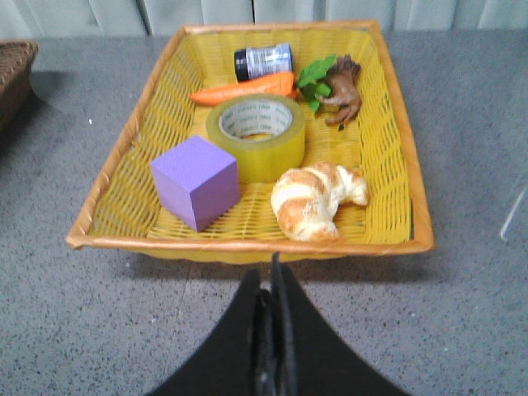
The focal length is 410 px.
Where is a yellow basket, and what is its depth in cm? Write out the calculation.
Pixel: (121, 216)
Endpoints: (113, 148), (412, 138)
Size in the image = √((412 - 113)² + (148 - 138)²) = 299 px
Real size ≈ 29.4 cm
Depth = focal length × real size / size in the image = 410 × 29.4 / 299 = 40.3 cm
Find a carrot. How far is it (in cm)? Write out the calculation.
Pixel: (279, 82)
Endpoints: (190, 95), (294, 83)
Size in the image = √((294 - 190)² + (95 - 83)²) = 105 px
Real size ≈ 13.9 cm
Depth = focal length × real size / size in the image = 410 × 13.9 / 105 = 54.3 cm
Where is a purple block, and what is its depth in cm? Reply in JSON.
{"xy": [195, 175], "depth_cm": 36.3}
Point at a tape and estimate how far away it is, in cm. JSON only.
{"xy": [259, 127], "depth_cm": 49.9}
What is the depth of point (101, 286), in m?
0.379
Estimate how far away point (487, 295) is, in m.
0.350
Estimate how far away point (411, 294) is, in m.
0.354
